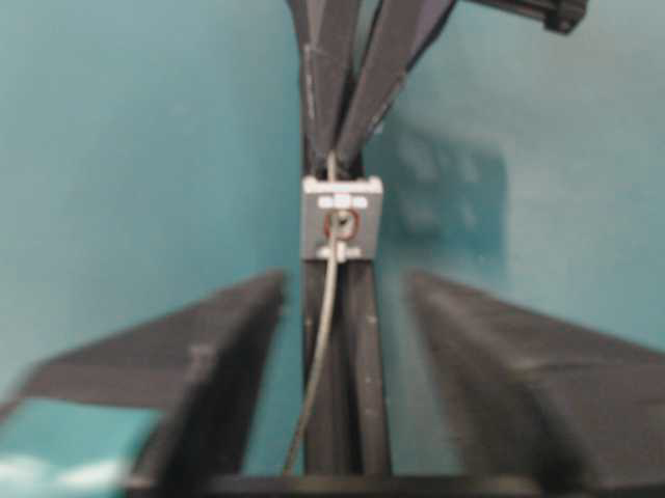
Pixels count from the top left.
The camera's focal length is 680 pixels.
Input: Could you estimate how far the spot at pixel x=416, y=425 is from the camera? Report lengths in meters. Return JSON.
Output: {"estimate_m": 0.194}
Input: How far does the camera sit from the spot at pixel x=369, y=264? Report lengths in meters. Return JSON.
Output: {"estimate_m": 0.183}
Input: Check which of the spot at pixel x=374, y=76 and the spot at pixel x=71, y=197 is farther from the camera. Return JSON.
Output: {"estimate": "spot at pixel x=71, y=197"}
Input: What's the distance to the spot at pixel x=377, y=113 from the camera position? Report lengths in meters. Return JSON.
Output: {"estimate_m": 0.177}
Input: Looking at this photo, what's the depth of the spot at pixel x=636, y=84? Report lengths in meters. Return JSON.
Output: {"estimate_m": 0.303}
Input: From this vantage point, how far off is the spot at pixel x=186, y=103? Report lengths in meters. Return JSON.
Output: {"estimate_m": 0.279}
Input: Distance, the spot at pixel x=416, y=425 to the spot at pixel x=636, y=84? Report lengths in meters. Return JSON.
Output: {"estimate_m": 0.202}
